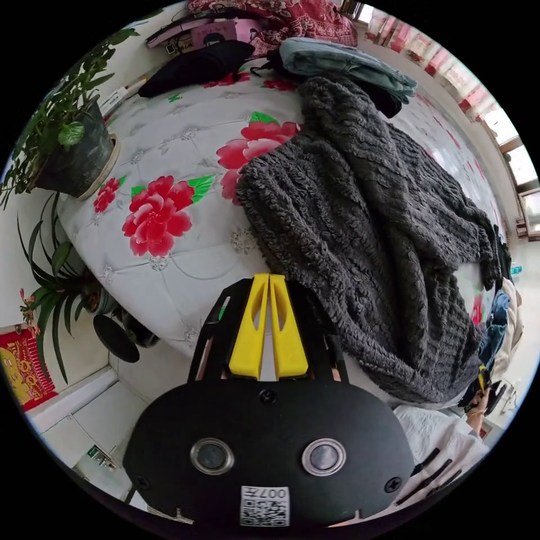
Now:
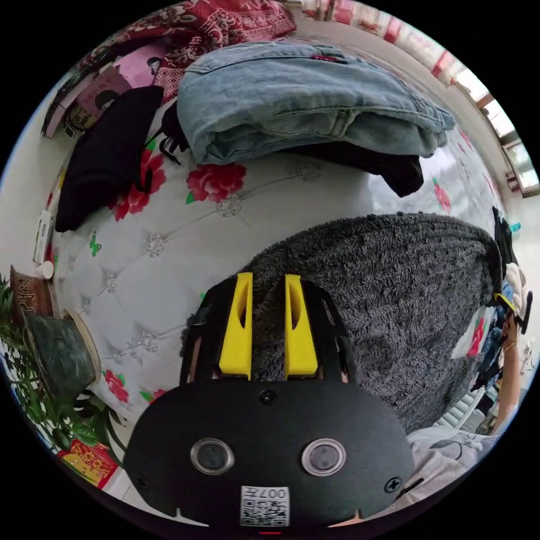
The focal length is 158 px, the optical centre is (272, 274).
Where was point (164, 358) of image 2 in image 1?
[189, 167]
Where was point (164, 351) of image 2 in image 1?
[193, 162]
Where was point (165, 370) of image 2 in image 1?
[181, 179]
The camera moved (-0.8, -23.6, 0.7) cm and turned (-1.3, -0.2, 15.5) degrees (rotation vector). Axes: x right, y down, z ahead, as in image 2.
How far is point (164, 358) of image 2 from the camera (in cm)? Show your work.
Same point in image 1: (189, 167)
Lens distortion: too large to triangulate
Estimated depth ≈ 17.0 cm
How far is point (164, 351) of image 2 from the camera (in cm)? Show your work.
Same point in image 1: (193, 162)
Lens distortion: too large to triangulate
Estimated depth ≈ 17.0 cm
